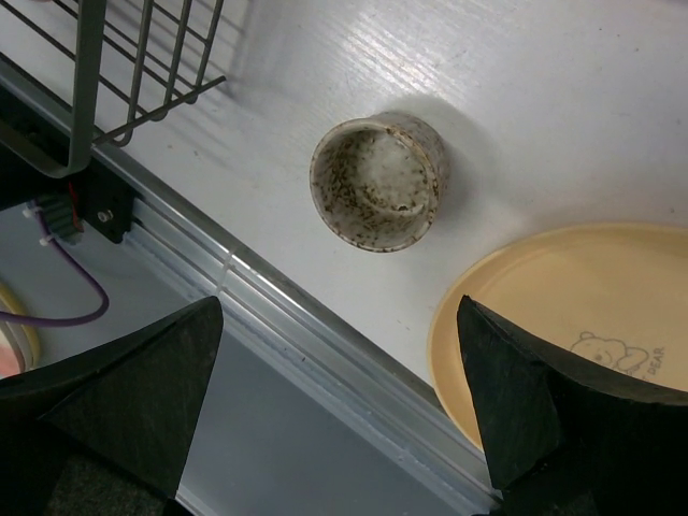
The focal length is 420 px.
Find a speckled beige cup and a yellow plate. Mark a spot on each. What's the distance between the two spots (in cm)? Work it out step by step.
Speckled beige cup: at (381, 166), depth ~ 24.6 cm
Yellow plate: at (600, 289), depth ~ 22.6 cm
Gap in the image plane ~ 13.7 cm
Depth gap = 24.6 - 22.6 = 2.0 cm
Distance = sqrt(gap in the image plane**2 + depth gap**2) = sqrt(13.7**2 + 2.0**2) = 13.8 cm
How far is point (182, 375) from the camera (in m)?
0.116
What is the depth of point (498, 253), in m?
0.225
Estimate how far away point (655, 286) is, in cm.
21.3
